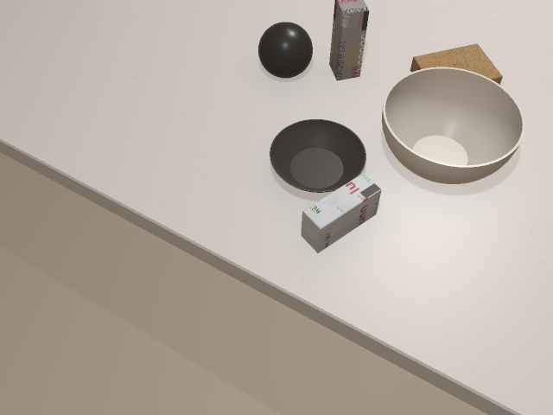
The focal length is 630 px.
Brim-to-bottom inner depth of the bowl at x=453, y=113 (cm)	6.6
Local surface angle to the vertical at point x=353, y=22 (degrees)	0
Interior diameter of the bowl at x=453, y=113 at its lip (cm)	14.1
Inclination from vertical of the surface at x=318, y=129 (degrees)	41
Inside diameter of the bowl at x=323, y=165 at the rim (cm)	10.1
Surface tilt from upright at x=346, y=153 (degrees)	48
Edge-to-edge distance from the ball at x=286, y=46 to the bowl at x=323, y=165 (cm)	8.2
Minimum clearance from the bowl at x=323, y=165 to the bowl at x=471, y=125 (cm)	2.4
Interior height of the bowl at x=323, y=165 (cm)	2.3
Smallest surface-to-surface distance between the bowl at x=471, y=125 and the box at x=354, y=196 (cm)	4.1
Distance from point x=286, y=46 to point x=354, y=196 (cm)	22.1
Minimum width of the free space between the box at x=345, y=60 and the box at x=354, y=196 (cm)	18.4
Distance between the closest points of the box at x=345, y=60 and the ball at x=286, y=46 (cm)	2.5
